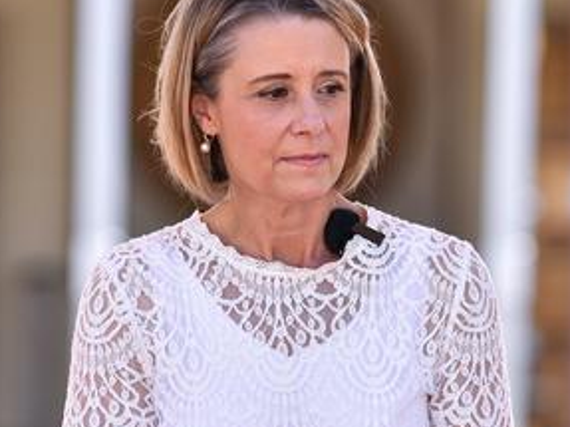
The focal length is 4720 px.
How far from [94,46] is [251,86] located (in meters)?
8.69

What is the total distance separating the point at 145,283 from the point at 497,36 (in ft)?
28.6

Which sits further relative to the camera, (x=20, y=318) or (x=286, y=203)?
(x=20, y=318)

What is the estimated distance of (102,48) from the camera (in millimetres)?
14469

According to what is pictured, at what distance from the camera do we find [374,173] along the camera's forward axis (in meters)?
6.62

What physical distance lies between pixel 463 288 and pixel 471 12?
691 inches

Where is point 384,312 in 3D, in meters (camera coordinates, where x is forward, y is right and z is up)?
(5.79, 0.12, -0.12)

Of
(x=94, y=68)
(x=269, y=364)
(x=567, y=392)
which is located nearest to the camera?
(x=269, y=364)

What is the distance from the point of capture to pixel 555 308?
23.8m

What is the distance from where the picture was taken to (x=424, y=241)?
19.3 feet

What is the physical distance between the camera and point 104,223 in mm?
14504

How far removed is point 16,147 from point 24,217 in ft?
1.30

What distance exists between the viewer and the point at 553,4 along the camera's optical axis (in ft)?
76.2

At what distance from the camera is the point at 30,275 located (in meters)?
24.4

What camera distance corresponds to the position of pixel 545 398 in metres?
23.6

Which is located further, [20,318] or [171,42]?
[20,318]

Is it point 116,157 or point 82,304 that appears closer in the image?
point 82,304

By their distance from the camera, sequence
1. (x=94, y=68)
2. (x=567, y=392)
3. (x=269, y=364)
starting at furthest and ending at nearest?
(x=567, y=392)
(x=94, y=68)
(x=269, y=364)

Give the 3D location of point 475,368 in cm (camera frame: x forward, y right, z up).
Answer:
(584, 24, -19)

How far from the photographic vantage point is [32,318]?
2435 cm

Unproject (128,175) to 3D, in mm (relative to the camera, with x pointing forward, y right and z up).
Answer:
(24179, -803, 193)

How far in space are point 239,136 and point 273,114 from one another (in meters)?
0.06

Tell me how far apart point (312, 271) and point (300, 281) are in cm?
2
